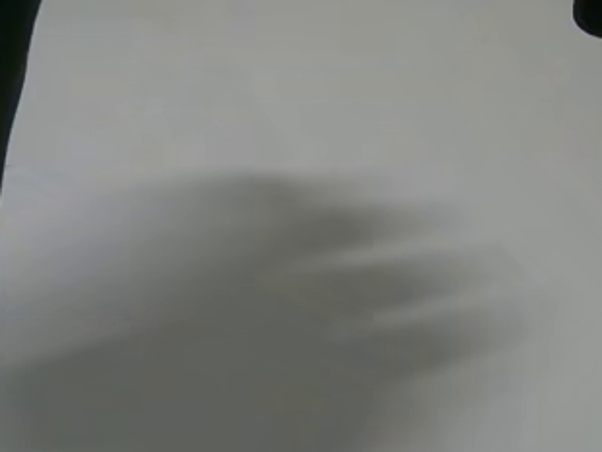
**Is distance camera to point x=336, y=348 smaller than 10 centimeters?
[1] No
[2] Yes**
1

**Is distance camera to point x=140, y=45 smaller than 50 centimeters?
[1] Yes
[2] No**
1

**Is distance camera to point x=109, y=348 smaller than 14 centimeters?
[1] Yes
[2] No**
2

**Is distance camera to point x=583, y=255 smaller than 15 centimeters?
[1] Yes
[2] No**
2

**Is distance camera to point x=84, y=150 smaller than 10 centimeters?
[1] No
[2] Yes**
1

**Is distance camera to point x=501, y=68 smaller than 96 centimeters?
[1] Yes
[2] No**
1

